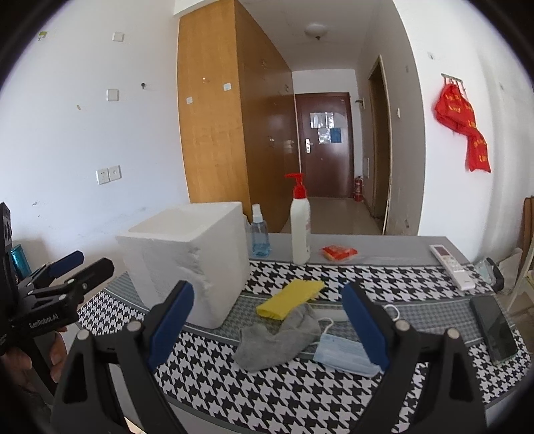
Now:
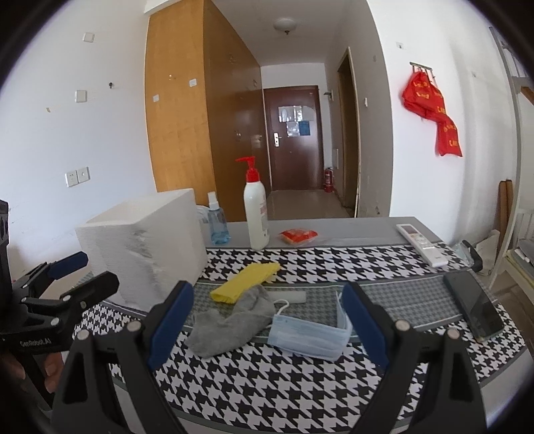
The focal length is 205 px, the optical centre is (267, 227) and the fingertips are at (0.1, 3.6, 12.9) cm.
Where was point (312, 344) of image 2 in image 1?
[353, 362]
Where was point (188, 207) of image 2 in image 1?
[237, 221]
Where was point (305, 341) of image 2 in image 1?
[347, 359]
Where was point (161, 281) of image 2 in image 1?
[210, 296]
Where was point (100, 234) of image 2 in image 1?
[147, 247]
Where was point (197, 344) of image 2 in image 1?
[244, 359]
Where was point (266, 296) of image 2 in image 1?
[312, 314]
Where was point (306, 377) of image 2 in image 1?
[346, 391]
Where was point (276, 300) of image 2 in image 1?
[321, 318]
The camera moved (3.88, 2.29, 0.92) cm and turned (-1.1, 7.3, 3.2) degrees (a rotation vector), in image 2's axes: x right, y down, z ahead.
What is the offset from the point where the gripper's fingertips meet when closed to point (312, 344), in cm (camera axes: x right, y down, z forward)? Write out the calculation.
Same point in image 1: (353, 362)
Lens distortion: too large to triangulate
Estimated depth ≈ 19.6 cm
Right of the camera ≈ 5.0 cm
Down from the camera ≈ 13.0 cm
From the fingertips = (right, down, depth) − fingertips = (5.0, 13.0, 19.6) − (0.1, 3.6, 12.9) = (4.9, 9.4, 6.7) cm
Between the fingers? no
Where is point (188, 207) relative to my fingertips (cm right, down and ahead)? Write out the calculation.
Same point in image 1: (237, 221)
Lens distortion: too large to triangulate
Estimated depth ≈ 33.4 cm
Right of the camera ≈ -13.7 cm
Down from the camera ≈ -3.5 cm
From the fingertips = (right, down, depth) − fingertips = (-13.7, -3.5, 33.4) − (0.1, 3.6, 12.9) = (-13.8, -7.1, 20.5) cm
Between the fingers? no
